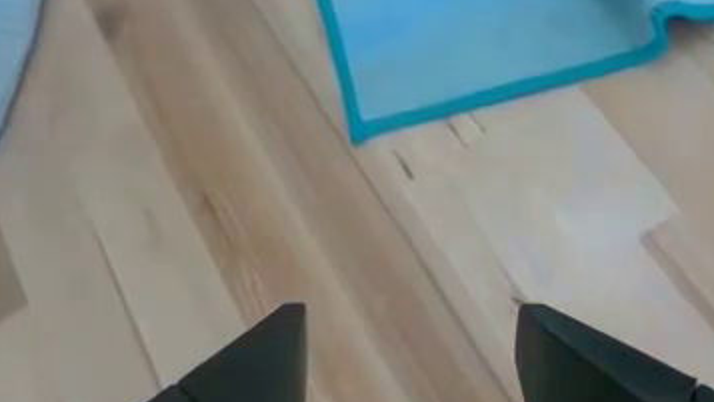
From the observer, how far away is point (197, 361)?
0.274m

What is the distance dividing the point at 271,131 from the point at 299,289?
76mm

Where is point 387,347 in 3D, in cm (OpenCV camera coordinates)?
(1.2, 5.9, 26.1)

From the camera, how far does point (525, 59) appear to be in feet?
0.942

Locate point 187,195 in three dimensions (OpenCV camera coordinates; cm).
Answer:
(-7.9, -0.3, 30.0)

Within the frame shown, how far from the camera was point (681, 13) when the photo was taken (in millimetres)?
270

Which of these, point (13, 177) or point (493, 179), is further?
point (13, 177)

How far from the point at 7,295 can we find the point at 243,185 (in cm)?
12.4

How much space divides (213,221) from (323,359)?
8.1 cm

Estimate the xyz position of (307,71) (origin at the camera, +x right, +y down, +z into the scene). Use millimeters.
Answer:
(-24, -61, 308)

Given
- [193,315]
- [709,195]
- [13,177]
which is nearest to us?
[709,195]

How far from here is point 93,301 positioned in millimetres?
292

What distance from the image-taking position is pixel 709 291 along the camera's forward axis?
9.62 inches

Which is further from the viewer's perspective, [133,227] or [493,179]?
[133,227]

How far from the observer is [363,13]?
30.9 cm

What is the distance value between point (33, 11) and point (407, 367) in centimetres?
26.6

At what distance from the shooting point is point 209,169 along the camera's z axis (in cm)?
30.1

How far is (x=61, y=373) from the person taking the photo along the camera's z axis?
0.284m

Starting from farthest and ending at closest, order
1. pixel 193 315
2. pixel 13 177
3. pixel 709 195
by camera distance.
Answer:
pixel 13 177 > pixel 193 315 > pixel 709 195

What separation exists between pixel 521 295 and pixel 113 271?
7.11 inches

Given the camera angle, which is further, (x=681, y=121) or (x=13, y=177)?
(x=13, y=177)

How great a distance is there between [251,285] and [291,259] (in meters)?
0.021

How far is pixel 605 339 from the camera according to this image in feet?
0.289
